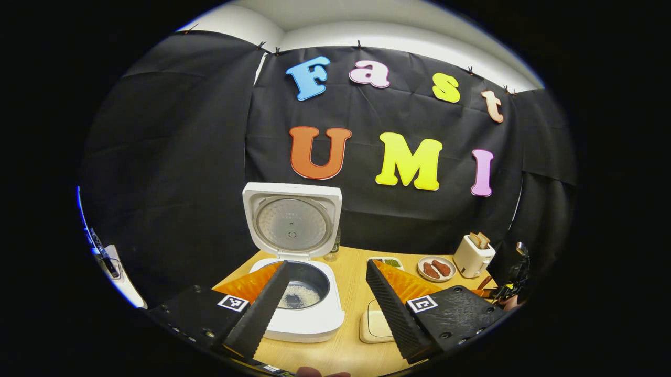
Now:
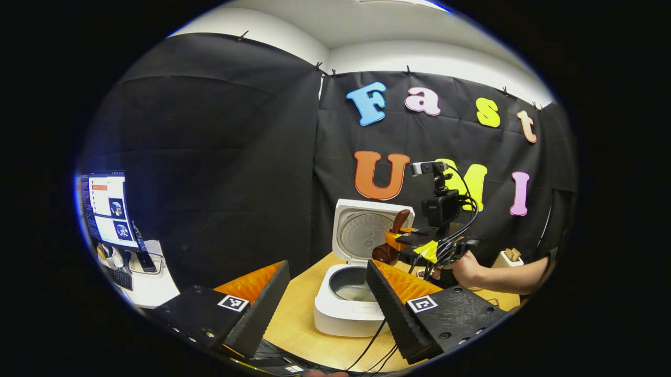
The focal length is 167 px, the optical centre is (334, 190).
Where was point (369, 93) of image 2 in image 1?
[310, 67]
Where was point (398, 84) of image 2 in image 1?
[345, 58]
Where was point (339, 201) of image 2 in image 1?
[248, 185]
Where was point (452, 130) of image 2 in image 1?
[402, 103]
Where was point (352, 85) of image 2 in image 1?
[294, 61]
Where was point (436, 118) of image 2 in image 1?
[384, 91]
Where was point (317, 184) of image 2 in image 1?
[252, 165]
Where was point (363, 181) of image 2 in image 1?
[300, 159]
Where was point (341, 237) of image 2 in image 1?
[259, 228]
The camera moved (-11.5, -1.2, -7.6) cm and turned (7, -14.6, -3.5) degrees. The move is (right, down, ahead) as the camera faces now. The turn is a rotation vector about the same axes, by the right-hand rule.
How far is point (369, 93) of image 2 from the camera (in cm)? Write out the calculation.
Match in image 1: (310, 67)
Lens distortion: too large to triangulate
Estimated depth ≈ 88.2 cm
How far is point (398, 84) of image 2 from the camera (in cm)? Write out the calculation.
Match in image 1: (345, 58)
Lens distortion: too large to triangulate
Estimated depth ≈ 79.1 cm
